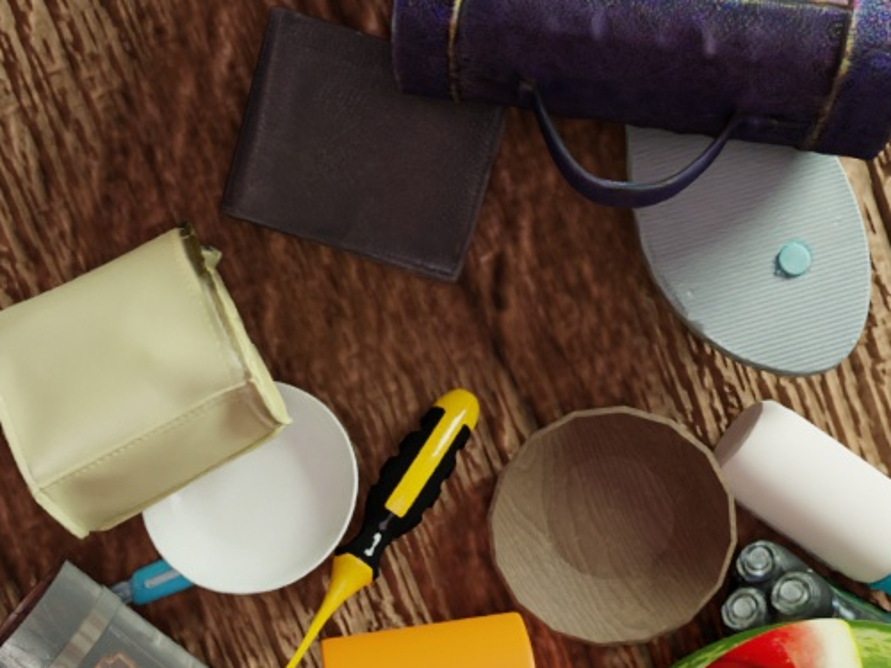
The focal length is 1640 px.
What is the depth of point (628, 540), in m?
0.77
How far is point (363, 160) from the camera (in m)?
0.75
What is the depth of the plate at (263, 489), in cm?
77.6
